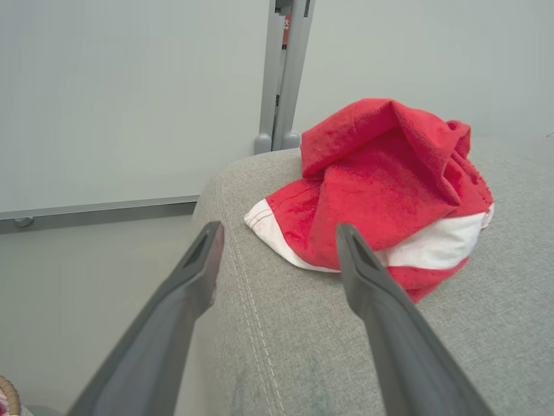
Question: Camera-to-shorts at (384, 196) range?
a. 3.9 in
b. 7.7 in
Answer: b. 7.7 in

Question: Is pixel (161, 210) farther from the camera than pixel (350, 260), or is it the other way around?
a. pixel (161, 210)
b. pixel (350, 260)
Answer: a. pixel (161, 210)

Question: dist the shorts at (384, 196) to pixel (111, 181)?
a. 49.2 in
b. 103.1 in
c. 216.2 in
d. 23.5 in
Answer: d. 23.5 in

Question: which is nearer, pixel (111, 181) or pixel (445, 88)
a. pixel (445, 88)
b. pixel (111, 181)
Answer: b. pixel (111, 181)

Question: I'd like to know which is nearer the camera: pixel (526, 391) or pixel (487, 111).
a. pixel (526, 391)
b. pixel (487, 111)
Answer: a. pixel (526, 391)

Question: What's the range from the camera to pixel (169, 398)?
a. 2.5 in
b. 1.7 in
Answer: a. 2.5 in

